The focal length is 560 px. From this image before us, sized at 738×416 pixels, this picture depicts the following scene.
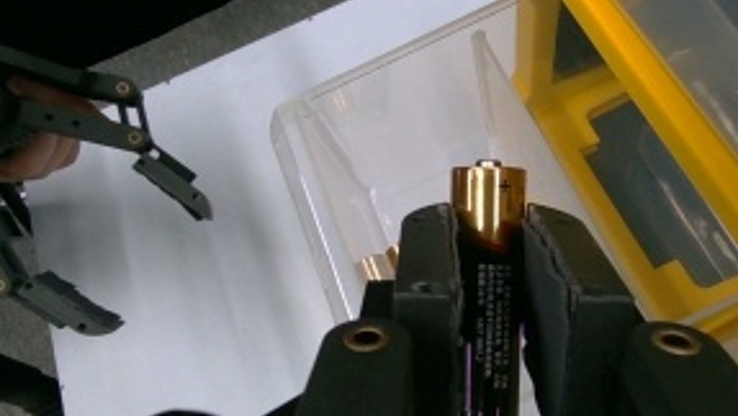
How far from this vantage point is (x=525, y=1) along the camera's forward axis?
0.191 metres

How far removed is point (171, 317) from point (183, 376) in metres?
0.042

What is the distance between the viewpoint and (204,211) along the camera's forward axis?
270 millimetres

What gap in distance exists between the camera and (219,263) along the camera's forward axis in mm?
403

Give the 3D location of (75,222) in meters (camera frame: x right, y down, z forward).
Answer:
(-0.217, 0.011, 0.442)

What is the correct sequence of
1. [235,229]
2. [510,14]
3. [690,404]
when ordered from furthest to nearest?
[235,229]
[510,14]
[690,404]

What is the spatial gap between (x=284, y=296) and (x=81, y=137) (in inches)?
6.58

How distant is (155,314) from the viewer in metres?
0.400

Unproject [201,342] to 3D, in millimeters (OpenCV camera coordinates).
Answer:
(-109, 89, 384)

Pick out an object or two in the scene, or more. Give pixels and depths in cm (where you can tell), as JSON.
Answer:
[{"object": "yellow organizer", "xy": [711, 119], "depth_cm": 13.4}, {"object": "clear plastic drawer", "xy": [402, 142]}]

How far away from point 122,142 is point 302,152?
0.382 feet

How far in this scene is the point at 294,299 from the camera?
0.380m

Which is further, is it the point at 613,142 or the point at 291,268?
the point at 291,268

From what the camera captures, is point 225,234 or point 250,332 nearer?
point 250,332

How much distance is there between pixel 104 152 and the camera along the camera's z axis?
0.463 meters

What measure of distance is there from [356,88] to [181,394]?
0.265 m

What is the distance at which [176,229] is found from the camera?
1.380ft

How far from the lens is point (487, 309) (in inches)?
3.51
